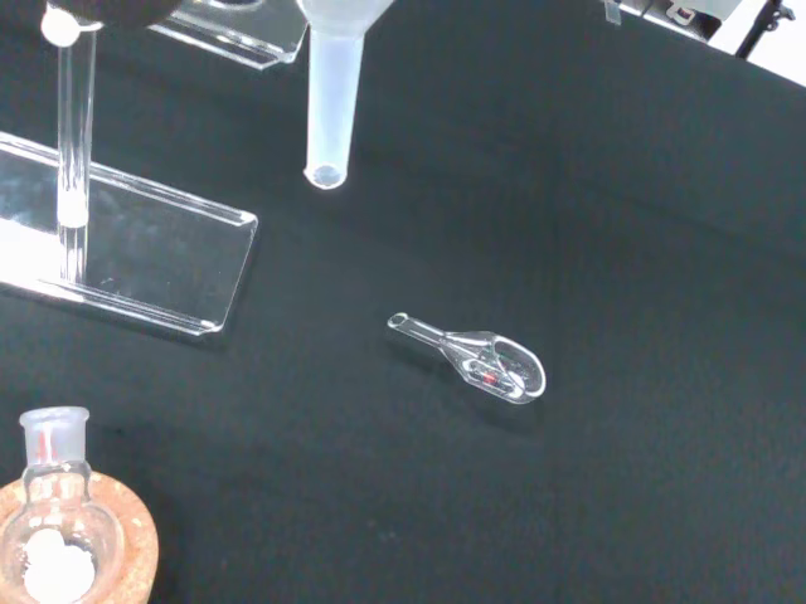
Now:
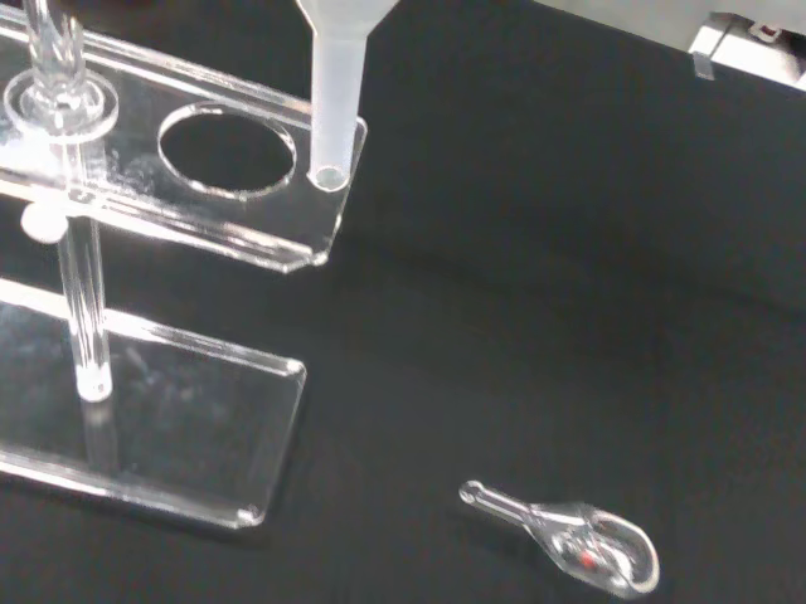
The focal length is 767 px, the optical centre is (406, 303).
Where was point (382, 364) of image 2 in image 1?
[323, 223]
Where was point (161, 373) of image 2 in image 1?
[131, 212]
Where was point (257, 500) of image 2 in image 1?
[216, 315]
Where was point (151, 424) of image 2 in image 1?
[123, 251]
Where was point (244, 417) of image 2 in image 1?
[204, 253]
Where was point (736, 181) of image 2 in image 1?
[631, 108]
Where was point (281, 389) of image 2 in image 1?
[235, 235]
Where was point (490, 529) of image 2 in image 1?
[411, 351]
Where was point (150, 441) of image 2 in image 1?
[122, 263]
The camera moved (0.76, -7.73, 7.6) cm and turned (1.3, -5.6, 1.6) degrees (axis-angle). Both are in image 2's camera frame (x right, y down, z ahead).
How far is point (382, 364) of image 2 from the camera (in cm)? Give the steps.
Same point in image 1: (323, 223)
Lens distortion: small
Without the rotation = (323, 223) rotated by (-1.3, 5.6, -1.6) degrees = (396, 242)
Parallax in y = 242 − 364 = -122 px
Pixels from centre = 242 − 303 = -61 px
Depth = (focal length × move down − pixels from centre × move ahead) / parallax = (767 × (-7.73) − (-61) × 7.6) / (-122) = (-5928.91 − (-463.6)) / (-122) = -5465.31 / (-122) = 44.8 cm
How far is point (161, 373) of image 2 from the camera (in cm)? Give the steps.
Same point in image 1: (131, 212)
Lens distortion: small
Without the rotation = (131, 212) rotated by (-1.3, 5.6, -1.6) degrees = (211, 238)
Parallax in y = 238 − 373 = -135 px
Pixels from centre = 238 − 303 = -65 px
Depth = (focal length × move down − pixels from centre × move ahead) / parallax = (767 × (-7.73) − (-65) × 7.6) / (-135) = (-5928.91 − (-494)) / (-135) = -5434.91 / (-135) = 40.3 cm
